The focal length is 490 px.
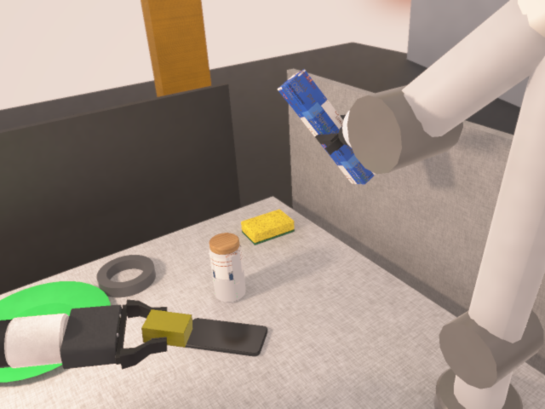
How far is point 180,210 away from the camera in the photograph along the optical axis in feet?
4.714

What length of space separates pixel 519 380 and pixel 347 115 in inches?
19.45

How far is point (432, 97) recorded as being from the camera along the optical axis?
1.636ft

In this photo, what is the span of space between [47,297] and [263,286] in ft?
1.402

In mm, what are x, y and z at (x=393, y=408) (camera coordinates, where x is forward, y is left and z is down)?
(720, -180, 302)

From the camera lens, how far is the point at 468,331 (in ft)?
1.969

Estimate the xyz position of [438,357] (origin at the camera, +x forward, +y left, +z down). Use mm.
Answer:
(799, -275, 252)

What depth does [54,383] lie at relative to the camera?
808 mm

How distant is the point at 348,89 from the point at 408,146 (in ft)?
1.837

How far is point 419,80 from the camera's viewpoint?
515mm

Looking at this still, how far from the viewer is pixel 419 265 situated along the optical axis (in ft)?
3.365

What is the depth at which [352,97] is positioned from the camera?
104.0 centimetres

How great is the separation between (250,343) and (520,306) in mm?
448

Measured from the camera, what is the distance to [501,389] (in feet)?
2.100

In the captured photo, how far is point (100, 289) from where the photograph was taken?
1002 millimetres

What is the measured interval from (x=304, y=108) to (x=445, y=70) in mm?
313

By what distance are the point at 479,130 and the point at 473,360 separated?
38.2 centimetres

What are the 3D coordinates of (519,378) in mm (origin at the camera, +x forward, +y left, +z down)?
(751, -385, 272)
